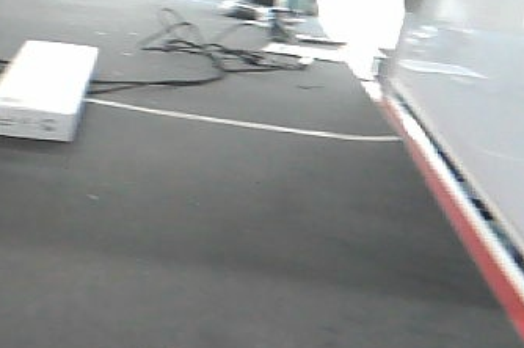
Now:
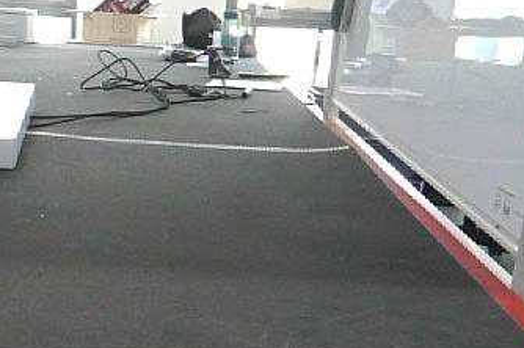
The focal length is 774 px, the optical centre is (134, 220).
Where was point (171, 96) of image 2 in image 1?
[229, 63]
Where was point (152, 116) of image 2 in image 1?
[208, 87]
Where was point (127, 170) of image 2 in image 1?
[177, 149]
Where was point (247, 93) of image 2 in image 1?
[304, 63]
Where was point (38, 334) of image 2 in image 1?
[82, 327]
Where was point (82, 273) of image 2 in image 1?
[126, 264]
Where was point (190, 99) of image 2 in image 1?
[247, 68]
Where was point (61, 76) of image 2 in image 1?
[122, 30]
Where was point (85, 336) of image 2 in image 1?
[124, 332]
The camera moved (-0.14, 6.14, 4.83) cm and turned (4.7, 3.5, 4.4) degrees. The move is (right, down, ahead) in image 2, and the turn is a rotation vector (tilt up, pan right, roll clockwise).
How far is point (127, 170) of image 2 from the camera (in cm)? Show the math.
Same point in image 1: (177, 149)
Lens distortion: small
Corrected for the turn = (177, 149) rotated by (-4.7, -3.5, -4.4) degrees = (127, 211)
Disparity in y = 211 - 170 = 41 px
Pixels from centre = 211 - 220 = -9 px
Depth = (focal length * move down - pixels from centre * move ahead) / disparity = (774 * 6.14 - (-9) * 4.83) / 41 = (4752.36 - (-43.47)) / 41 = 4795.83 / 41 = 117.0 cm
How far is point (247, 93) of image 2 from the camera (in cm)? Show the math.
Same point in image 1: (304, 63)
Lens distortion: small
Corrected for the turn = (304, 63) rotated by (-4.7, -3.5, -4.4) degrees = (243, 119)
Disparity in y = 119 - 93 = 26 px
Pixels from centre = 119 - 220 = -101 px
Depth = (focal length * move down - pixels from centre * move ahead) / disparity = (774 * 6.14 - (-101) * 4.83) / 26 = (4752.36 - (-487.83)) / 26 = 5240.19 / 26 = 201.5 cm
